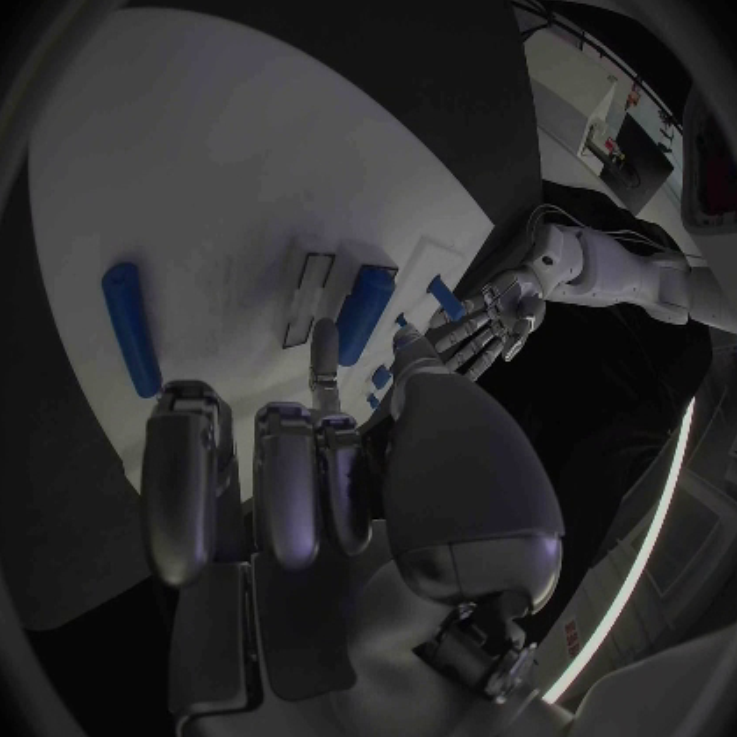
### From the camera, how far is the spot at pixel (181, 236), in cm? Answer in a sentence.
The spot at pixel (181, 236) is at a depth of 6.8 centimeters.

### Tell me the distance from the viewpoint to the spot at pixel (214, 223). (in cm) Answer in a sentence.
In this image, the depth of the spot at pixel (214, 223) is roughly 7.6 centimeters.

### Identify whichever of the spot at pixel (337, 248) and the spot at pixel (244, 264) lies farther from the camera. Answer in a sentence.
Out of the spot at pixel (337, 248) and the spot at pixel (244, 264), the one further from the camera is the spot at pixel (337, 248).

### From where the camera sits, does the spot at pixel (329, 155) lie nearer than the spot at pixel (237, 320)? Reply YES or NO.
YES

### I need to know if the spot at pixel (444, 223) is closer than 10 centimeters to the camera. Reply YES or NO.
NO

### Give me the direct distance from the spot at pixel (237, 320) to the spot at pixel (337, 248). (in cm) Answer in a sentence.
In the real scene, the spot at pixel (237, 320) and the spot at pixel (337, 248) are separated by 6.5 centimeters, point to point.

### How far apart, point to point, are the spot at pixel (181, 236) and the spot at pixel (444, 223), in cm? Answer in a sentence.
The distance separating the spot at pixel (181, 236) and the spot at pixel (444, 223) is roughly 19.5 centimeters.

